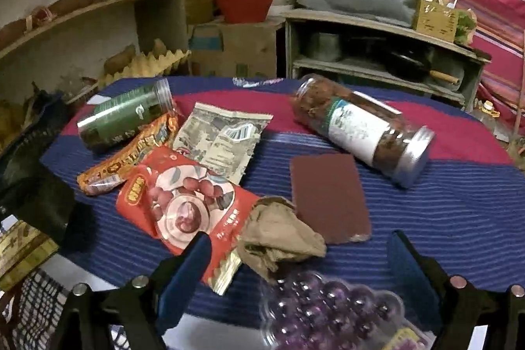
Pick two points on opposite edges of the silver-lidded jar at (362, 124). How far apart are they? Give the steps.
True size ≈ 5.4 cm
Opposite edges: (346, 150), (378, 100)
Size in pixels = √((378 - 346)² + (150 - 100)²) = 59 px
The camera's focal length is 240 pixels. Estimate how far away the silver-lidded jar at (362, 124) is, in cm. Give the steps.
Distance from the camera = focal length · true size / size in pixels = 240 · 5.4 / 59 = 22.0 cm
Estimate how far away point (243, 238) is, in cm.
12.5
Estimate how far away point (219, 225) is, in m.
0.153
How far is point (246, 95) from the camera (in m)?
0.302
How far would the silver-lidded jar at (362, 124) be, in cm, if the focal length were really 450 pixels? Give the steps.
Distance from the camera = focal length · true size / size in pixels = 450 · 5.4 / 59 = 41.2 cm
